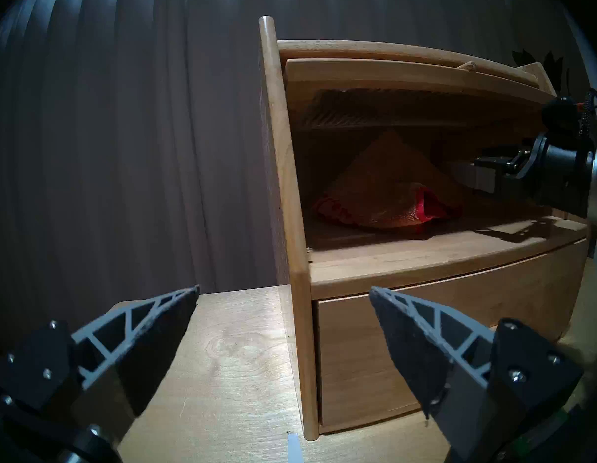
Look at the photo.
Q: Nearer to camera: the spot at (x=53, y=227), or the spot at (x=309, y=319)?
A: spot at (x=309, y=319)
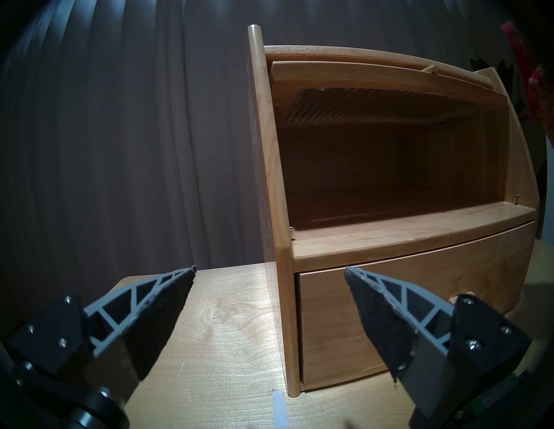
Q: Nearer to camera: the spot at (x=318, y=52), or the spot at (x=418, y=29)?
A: spot at (x=318, y=52)
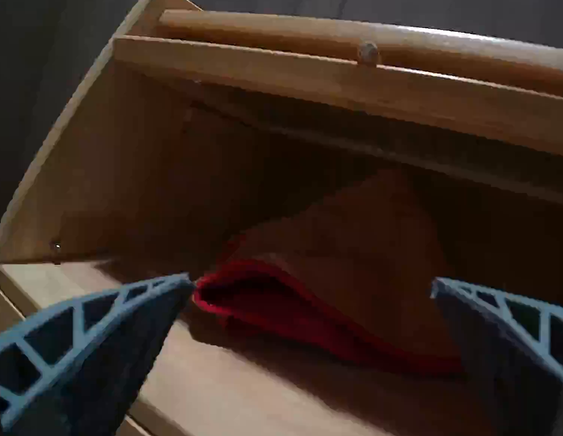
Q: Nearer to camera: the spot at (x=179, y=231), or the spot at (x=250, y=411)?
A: spot at (x=250, y=411)
